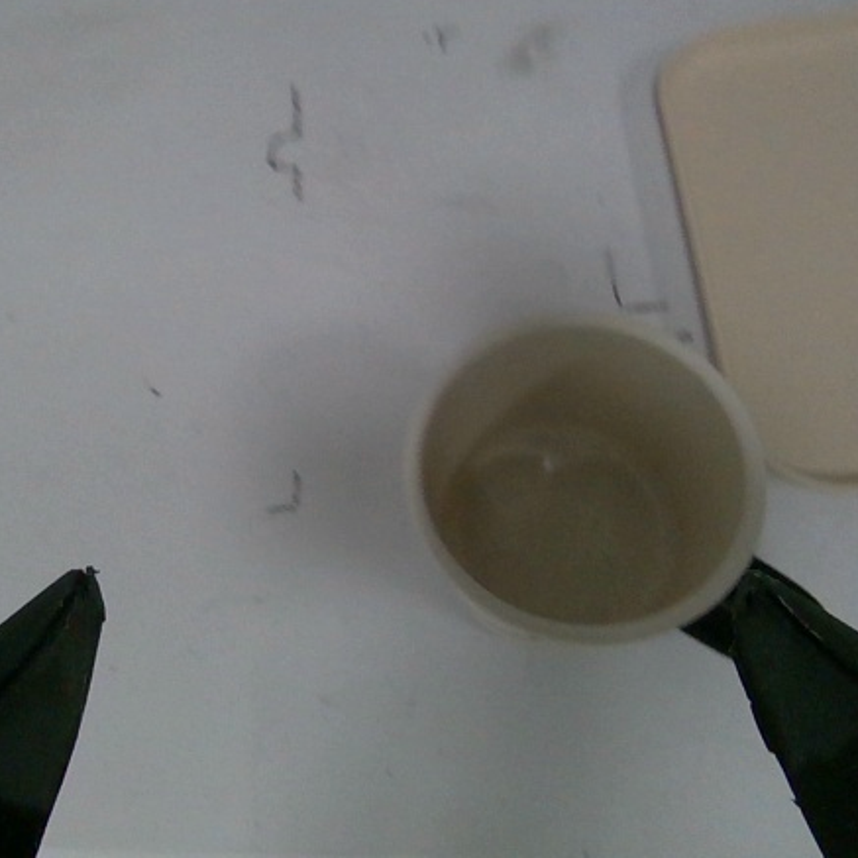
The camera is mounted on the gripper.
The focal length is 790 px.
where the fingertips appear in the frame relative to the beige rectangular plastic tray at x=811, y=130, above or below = Below
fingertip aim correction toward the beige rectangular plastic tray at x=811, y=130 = Right by 8.0 in, up by 0.0 in
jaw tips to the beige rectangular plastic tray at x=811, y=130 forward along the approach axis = 10.9 in
